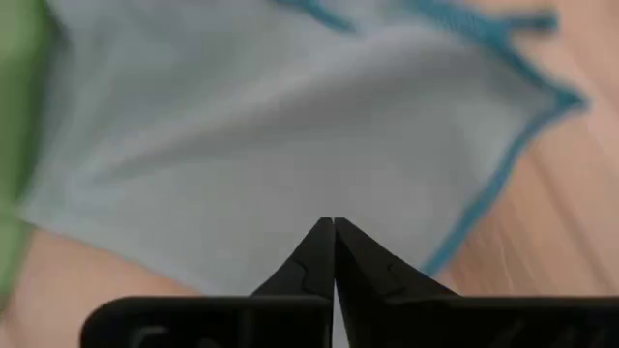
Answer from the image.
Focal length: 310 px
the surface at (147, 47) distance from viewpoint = 7.2 inches
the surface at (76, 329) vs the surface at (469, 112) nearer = the surface at (469, 112)
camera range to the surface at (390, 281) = 2.5 inches
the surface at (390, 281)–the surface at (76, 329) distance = 7.9 inches
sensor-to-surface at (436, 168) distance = 5.5 inches
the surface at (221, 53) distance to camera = 6.7 inches
